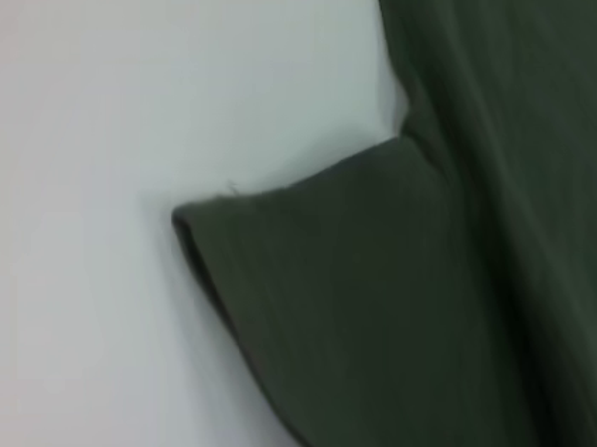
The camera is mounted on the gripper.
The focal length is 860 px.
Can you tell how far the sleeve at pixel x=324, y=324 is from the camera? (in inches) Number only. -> 8.6
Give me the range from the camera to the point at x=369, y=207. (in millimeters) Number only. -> 245
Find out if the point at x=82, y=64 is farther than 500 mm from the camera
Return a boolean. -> False
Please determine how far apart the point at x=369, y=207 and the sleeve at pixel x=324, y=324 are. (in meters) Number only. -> 0.042
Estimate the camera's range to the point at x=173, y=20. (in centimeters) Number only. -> 23.9
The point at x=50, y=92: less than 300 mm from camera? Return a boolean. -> True
